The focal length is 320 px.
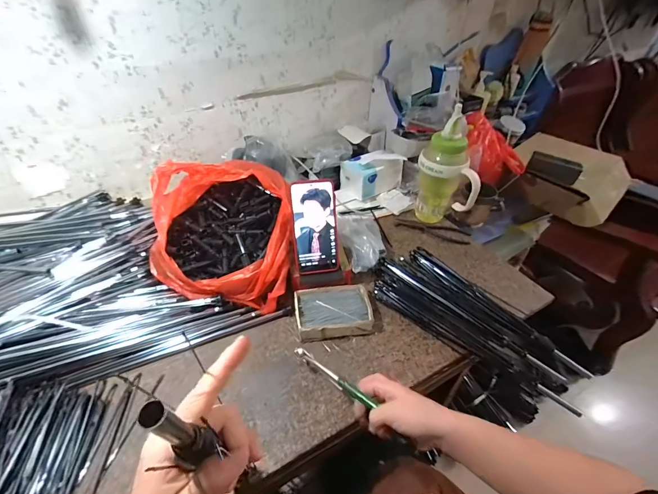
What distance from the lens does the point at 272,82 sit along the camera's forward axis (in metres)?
0.766

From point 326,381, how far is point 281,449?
4.28 inches

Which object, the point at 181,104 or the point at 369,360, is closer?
the point at 369,360

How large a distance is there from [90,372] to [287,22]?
2.545ft

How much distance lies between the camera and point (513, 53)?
3.654ft

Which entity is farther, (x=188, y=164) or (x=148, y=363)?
(x=188, y=164)

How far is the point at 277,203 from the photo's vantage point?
24.74 inches

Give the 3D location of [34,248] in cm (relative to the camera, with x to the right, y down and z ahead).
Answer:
(-56.2, 0.4, 60.2)

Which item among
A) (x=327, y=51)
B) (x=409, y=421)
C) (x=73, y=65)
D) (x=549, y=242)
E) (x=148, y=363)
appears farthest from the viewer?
(x=549, y=242)

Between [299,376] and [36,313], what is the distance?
1.414ft

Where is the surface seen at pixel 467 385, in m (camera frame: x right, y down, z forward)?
(0.501, 0.500, 1.157)

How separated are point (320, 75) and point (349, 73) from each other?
0.086 metres

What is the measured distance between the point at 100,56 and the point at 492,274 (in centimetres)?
87.0

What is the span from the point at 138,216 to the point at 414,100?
2.579ft

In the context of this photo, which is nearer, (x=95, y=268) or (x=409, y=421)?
(x=409, y=421)

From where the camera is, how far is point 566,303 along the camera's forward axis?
1397 mm

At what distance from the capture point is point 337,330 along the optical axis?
0.529m

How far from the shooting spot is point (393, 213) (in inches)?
32.14

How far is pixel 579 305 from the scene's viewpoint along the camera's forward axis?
1345mm

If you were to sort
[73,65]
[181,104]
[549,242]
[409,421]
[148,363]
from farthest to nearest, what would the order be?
[549,242] → [181,104] → [73,65] → [148,363] → [409,421]

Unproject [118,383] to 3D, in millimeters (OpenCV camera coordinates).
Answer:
(-320, 207, 481)

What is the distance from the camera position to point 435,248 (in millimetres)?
741

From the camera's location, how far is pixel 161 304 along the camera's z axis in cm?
56.7
